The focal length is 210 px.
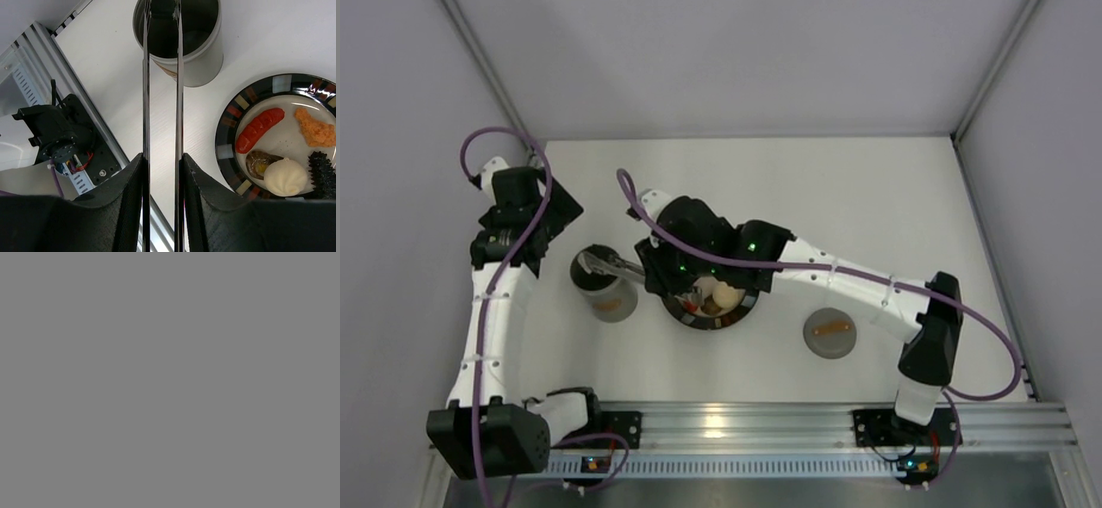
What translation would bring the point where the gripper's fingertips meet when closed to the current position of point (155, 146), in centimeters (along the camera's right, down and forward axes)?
(-2.1, 1.7, 25.3)

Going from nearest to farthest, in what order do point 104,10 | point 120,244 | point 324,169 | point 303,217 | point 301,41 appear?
point 303,217, point 120,244, point 324,169, point 301,41, point 104,10

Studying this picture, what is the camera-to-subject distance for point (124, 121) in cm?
42.0

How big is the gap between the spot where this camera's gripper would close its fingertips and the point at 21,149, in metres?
0.232

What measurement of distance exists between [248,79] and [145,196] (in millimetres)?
305

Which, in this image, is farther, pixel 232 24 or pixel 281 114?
pixel 232 24

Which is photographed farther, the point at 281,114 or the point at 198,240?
the point at 281,114

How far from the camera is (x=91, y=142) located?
1.365 feet

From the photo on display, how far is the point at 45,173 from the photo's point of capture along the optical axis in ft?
1.533

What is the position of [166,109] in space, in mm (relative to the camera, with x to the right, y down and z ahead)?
(-3, -36, 396)

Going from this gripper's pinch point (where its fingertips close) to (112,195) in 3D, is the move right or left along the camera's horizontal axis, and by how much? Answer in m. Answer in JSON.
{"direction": "left", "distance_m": 0.017}

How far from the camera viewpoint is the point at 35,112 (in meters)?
0.306

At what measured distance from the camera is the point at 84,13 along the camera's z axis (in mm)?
451

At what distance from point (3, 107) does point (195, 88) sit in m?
0.479

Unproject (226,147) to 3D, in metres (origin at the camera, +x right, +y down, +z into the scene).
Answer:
(0.097, 0.033, 0.345)

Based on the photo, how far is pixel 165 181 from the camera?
0.395 metres

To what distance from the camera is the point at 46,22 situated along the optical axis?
0.494 metres

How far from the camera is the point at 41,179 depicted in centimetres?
47.0

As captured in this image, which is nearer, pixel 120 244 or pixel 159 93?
pixel 120 244

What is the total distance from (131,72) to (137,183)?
0.350 m

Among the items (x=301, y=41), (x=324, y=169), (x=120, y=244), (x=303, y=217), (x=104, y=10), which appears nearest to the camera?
(x=303, y=217)

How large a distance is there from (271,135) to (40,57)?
0.520 m

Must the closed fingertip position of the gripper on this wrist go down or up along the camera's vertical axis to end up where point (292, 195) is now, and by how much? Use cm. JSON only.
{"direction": "down", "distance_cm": 7.7}

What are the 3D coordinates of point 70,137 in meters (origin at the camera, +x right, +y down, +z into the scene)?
(-0.155, 0.016, 0.323)

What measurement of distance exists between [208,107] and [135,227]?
30.5cm

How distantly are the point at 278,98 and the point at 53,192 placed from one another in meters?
0.496

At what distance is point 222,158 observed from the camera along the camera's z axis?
34.3 cm
